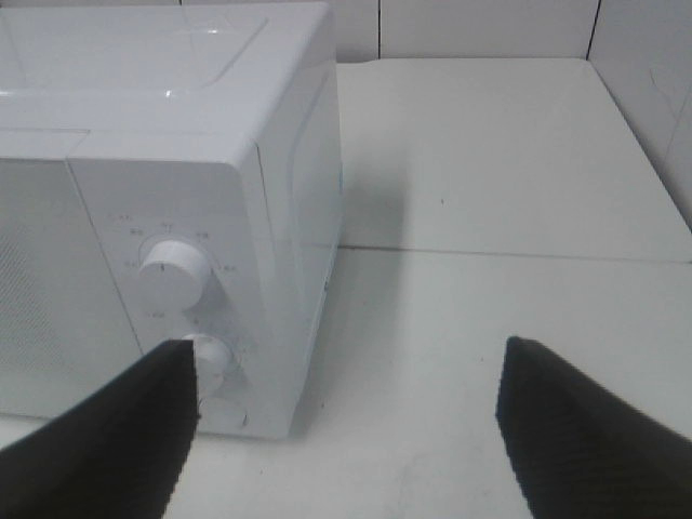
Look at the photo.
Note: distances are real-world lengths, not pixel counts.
The straight-line distance between pixel x=304, y=223 and pixel x=173, y=271 is 14.4 cm.
Between pixel x=180, y=135 and pixel x=609, y=479, the object deeper in the scene is pixel x=180, y=135.
The distance from the camera to pixel x=304, y=223 comes out to 42.4 cm.
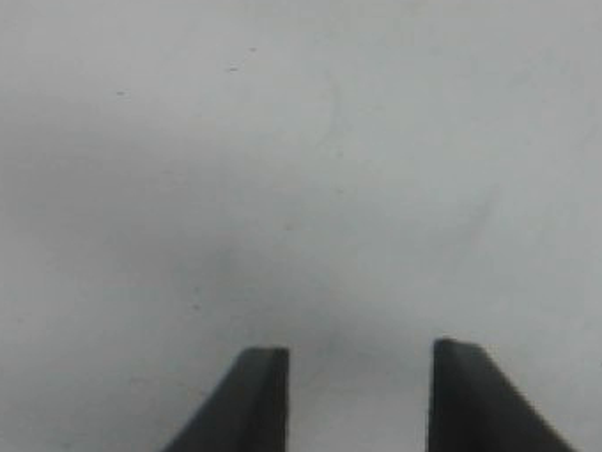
The straight-line distance between pixel x=153, y=226 and pixel x=57, y=77 is 4.9 cm.
Between pixel x=353, y=428 and pixel x=330, y=57, the object deeper in the scene is pixel x=353, y=428.
The distance from the camera to pixel x=153, y=226 comes out to 25.8 cm.
